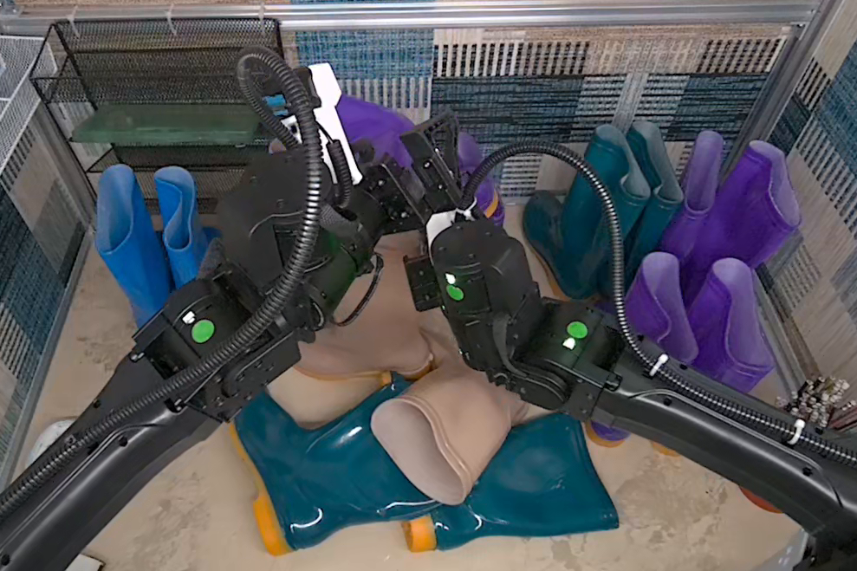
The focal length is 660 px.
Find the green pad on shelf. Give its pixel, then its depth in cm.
(106, 124), 99.7 cm
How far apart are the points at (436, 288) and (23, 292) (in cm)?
75.1
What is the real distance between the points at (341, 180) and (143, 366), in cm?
19.7
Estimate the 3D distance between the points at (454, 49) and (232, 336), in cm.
76.1
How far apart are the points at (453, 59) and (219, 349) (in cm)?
78.1
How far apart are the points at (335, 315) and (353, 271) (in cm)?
3.5
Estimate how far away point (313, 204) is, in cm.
33.3
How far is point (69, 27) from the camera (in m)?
0.938
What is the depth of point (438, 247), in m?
0.515
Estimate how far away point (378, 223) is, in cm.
52.3
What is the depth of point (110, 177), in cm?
93.0
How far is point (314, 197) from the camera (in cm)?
33.2
